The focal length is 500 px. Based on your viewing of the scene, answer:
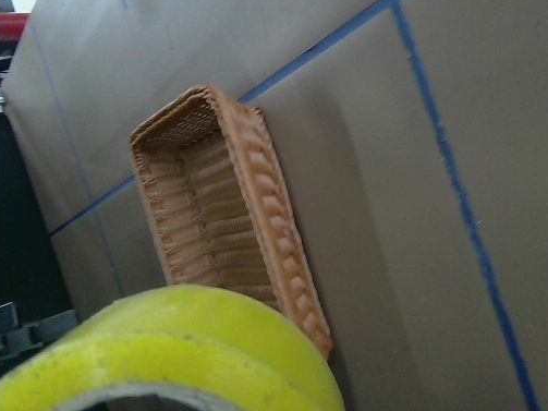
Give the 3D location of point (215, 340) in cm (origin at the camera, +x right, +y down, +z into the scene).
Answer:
(-1.3, 2.9, 10.9)

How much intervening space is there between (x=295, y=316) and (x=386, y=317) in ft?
0.284

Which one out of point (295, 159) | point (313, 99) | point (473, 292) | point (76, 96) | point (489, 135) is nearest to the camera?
point (489, 135)

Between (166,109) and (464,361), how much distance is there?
38.7 cm

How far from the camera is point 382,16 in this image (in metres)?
0.393

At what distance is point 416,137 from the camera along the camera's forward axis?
397mm

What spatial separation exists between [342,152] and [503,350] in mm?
211

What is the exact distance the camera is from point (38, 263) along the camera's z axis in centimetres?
133.6

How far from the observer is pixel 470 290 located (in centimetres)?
39.3

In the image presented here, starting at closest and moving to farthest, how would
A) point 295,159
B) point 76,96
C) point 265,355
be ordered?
point 265,355
point 295,159
point 76,96

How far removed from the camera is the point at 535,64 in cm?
31.5

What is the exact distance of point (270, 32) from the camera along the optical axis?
0.496 meters

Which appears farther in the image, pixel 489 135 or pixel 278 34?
pixel 278 34

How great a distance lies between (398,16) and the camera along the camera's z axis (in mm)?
383

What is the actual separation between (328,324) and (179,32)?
1.292 feet

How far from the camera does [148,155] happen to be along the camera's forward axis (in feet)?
2.166

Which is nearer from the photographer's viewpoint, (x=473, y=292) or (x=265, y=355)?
(x=265, y=355)

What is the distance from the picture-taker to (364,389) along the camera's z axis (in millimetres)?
521

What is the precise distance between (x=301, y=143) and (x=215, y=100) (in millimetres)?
94

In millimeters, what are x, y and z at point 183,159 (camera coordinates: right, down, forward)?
(-120, -61, 674)

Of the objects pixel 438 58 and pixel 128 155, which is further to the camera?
pixel 128 155

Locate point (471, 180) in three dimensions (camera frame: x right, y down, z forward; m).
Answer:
(0.146, -0.019, 0.369)

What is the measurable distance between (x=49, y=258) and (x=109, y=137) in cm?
62.5
